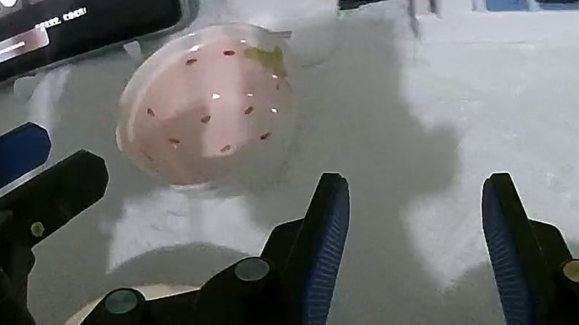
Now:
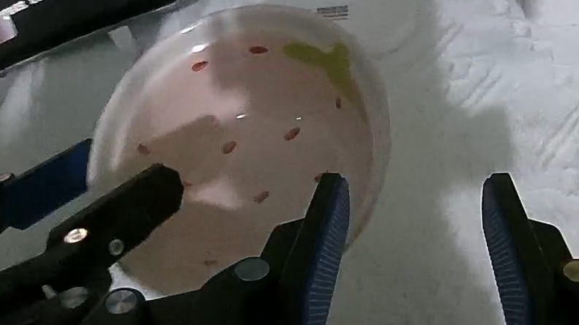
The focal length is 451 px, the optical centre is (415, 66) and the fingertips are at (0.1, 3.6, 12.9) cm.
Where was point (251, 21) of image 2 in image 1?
[225, 33]
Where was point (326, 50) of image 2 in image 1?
[270, 50]
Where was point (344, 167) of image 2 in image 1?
[280, 129]
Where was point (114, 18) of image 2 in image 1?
[127, 35]
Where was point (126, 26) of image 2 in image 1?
[136, 41]
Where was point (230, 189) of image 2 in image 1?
[205, 146]
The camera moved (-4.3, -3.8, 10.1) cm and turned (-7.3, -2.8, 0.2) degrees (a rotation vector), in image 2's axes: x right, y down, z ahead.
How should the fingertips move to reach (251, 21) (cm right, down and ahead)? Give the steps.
Match in image 1: (225, 33)
Lens distortion: large, but it has little effect on this depth
With the camera's turn undone = (225, 33) rotated by (7.3, 2.8, -0.2) degrees = (247, -24)
Parallax in y = -24 - 21 = -45 px
Pixels from centre = -24 - 66 = -90 px
Depth = (focal length · move down - pixels from centre · move ahead) / parallax = (451 · (-3.8) - (-90) · 10.1) / (-45) = (-1713.8 - (-909)) / (-45) = -804.8 / (-45) = 17.9 cm
Right of the camera ≈ -6.8 cm
Down from the camera ≈ -1.8 cm
Offset = (right, down, depth) - fingertips = (-6.8, -1.8, 17.9) - (0.1, 3.6, 12.9) = (-6.9, -5.4, 5.0) cm
If I closed now, would that point be between the fingertips? no
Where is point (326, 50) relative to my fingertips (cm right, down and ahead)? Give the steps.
Match in image 1: (270, 50)
Lens distortion: small
With the camera's turn undone = (270, 50) rotated by (7.3, 2.8, -0.2) degrees = (292, -7)
Parallax in y = -7 - 50 = -57 px
Pixels from centre = -7 - 66 = -73 px
Depth = (focal length · move down - pixels from centre · move ahead) / parallax = (451 · (-3.8) - (-73) · 10.1) / (-57) = (-1713.8 - (-737.3)) / (-57) = -976.5 / (-57) = 17.1 cm
Right of the camera = (x - centre x) · depth / focal length = (326 - 415) · 17.1 / 451 = -3.4 cm
Down from the camera = (y - centre y) · depth / focal length = (50 - 66) · 17.1 / 451 = -0.6 cm
Offset = (right, down, depth) - fingertips = (-3.4, -0.6, 17.1) - (0.1, 3.6, 12.9) = (-3.5, -4.2, 4.2) cm
If I closed now, would that point be between the fingertips? no
